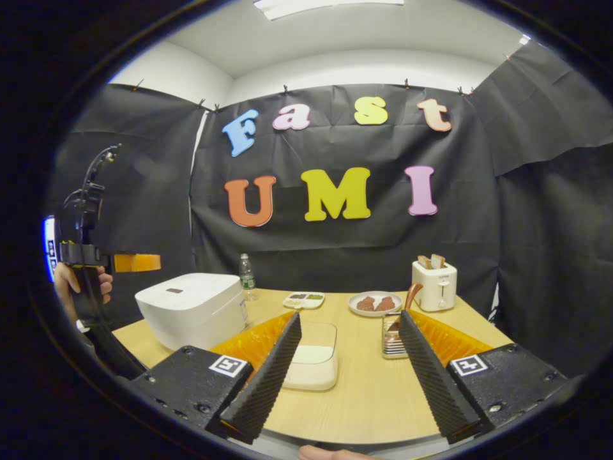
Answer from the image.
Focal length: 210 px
Compute the depth of the spot at pixel column 271, row 86 in camera coordinates.
A. 4745 mm B. 2313 mm C. 9734 mm D. 1127 mm
Answer: D. 1127 mm
Where along the depth axis is the spot at pixel column 326, row 241, counting from the camera?
A. 1657 mm B. 4006 mm C. 2577 mm D. 1066 mm
Answer: D. 1066 mm
The spot at pixel column 490, row 201 from the spot at pixel column 269, row 348, distance?
A. 1226 mm B. 562 mm
Answer: A. 1226 mm
How far does the spot at pixel column 428, row 346 lie from the point of view of this shot?
A. 78 mm B. 167 mm
Answer: A. 78 mm
Of the spot at pixel column 268, row 171 and the spot at pixel column 269, row 348, which is a longer way from the camera?
A. the spot at pixel column 268, row 171 B. the spot at pixel column 269, row 348
Answer: A. the spot at pixel column 268, row 171
Camera distance of the spot at pixel column 307, row 262?
A. 323 mm B. 1089 mm C. 593 mm
Answer: B. 1089 mm
Estimate how far the spot at pixel column 271, row 86 lies from the spot at pixel column 326, row 241 in the physical scene.
A. 1311 mm B. 626 mm
Answer: A. 1311 mm
depth of the spot at pixel column 490, row 201
A. 1643 mm B. 3558 mm C. 350 mm D. 759 mm
Answer: D. 759 mm
